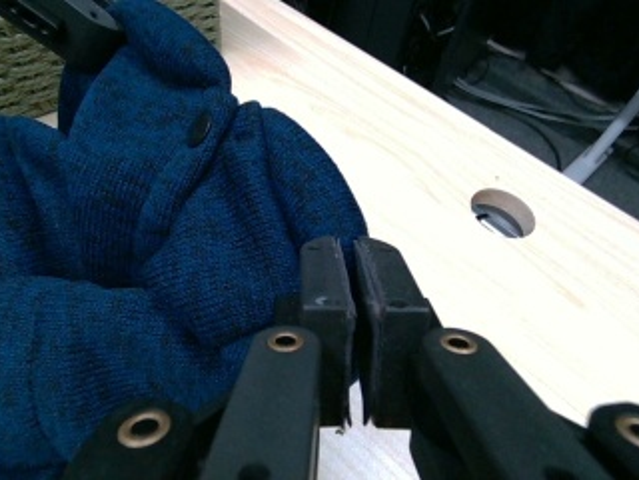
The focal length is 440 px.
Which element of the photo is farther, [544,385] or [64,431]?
[544,385]

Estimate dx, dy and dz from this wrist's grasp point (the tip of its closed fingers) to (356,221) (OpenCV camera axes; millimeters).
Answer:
(6, -12, 7)

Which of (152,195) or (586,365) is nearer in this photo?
(152,195)

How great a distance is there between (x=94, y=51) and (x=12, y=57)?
0.197m

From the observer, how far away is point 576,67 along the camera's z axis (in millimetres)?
2000

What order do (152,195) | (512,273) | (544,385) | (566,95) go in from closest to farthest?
(152,195)
(544,385)
(512,273)
(566,95)

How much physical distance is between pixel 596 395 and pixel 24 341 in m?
0.285

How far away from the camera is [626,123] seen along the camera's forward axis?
1601 millimetres

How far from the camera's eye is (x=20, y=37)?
28.8 cm

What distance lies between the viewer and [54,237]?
12.6 centimetres

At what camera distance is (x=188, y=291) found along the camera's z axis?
9.7cm

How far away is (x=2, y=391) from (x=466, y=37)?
1536 millimetres

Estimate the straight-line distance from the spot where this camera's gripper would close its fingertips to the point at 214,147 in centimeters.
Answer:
5.4

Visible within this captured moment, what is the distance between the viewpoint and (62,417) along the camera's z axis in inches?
3.69

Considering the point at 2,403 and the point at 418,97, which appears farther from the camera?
the point at 418,97

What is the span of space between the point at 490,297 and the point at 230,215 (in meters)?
0.226

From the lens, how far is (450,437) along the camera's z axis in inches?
2.42

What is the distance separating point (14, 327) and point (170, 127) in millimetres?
74

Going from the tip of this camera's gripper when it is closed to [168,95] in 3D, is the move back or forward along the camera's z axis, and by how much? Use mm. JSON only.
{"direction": "forward", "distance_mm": 32}

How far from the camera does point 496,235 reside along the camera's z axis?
32.6cm

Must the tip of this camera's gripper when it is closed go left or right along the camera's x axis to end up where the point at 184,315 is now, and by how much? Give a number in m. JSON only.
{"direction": "left", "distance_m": 0.035}

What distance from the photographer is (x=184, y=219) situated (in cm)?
10.8

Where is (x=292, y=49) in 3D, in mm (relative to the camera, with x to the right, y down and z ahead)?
(-28, -193, 438)

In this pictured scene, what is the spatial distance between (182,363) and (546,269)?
0.284 metres

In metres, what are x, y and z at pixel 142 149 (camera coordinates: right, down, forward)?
(-0.056, -0.029, 0.135)

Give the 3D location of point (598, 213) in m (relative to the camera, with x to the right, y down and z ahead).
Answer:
(0.226, -0.022, 0.359)

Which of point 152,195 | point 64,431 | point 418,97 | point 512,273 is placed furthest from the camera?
point 418,97
